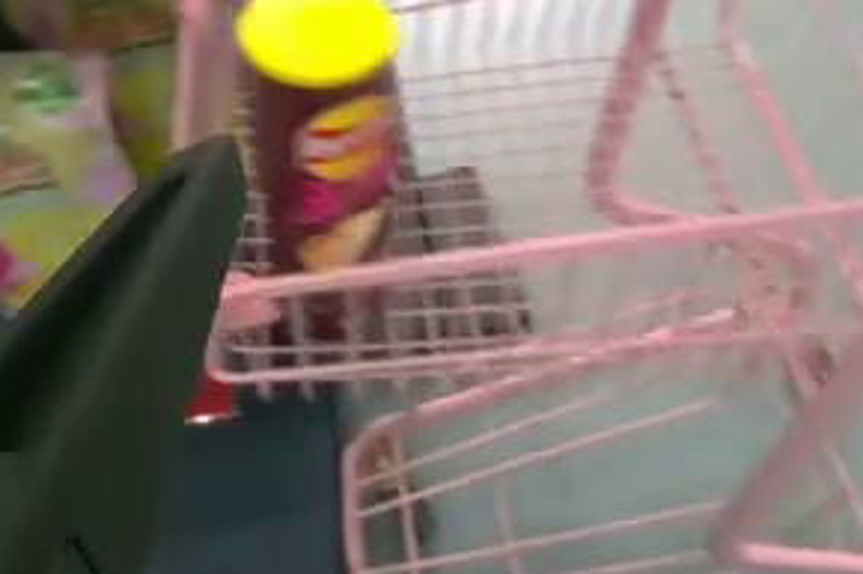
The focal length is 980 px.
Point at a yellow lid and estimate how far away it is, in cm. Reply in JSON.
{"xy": [319, 37], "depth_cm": 43.6}
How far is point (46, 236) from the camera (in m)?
0.652
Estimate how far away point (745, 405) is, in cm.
118.6
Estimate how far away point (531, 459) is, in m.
1.135
